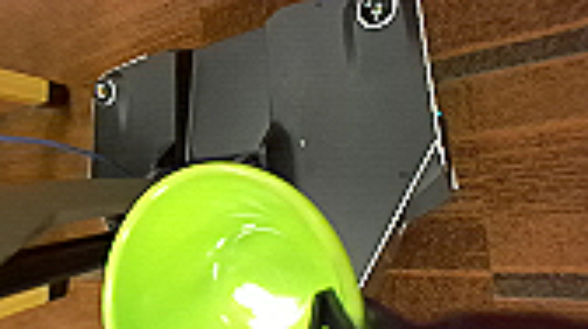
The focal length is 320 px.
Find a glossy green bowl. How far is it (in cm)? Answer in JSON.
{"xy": [218, 253], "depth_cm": 16.5}
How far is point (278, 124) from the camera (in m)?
0.477
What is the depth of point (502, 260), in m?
0.624
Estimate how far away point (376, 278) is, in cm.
42.6
